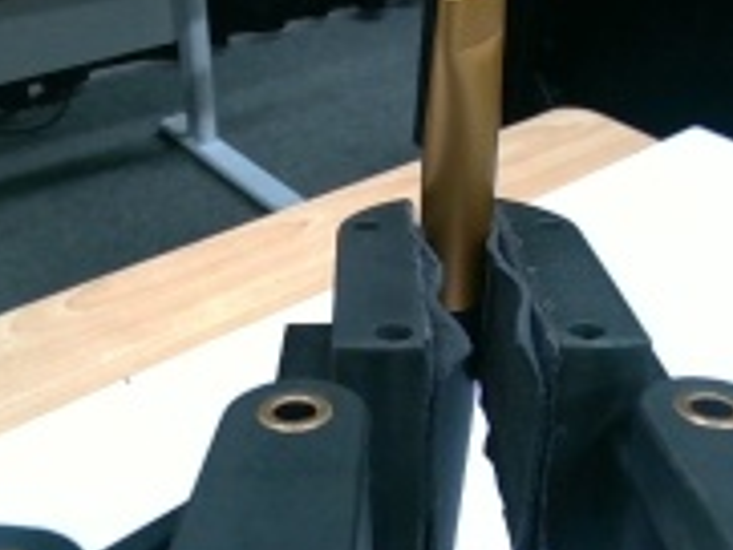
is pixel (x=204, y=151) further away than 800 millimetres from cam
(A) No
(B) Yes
B

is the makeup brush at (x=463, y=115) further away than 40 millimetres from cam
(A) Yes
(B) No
A

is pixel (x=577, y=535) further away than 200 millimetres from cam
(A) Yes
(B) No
B

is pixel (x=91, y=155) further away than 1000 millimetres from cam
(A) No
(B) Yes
B

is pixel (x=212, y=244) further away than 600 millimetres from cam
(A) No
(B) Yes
A

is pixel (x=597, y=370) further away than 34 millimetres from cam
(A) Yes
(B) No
A

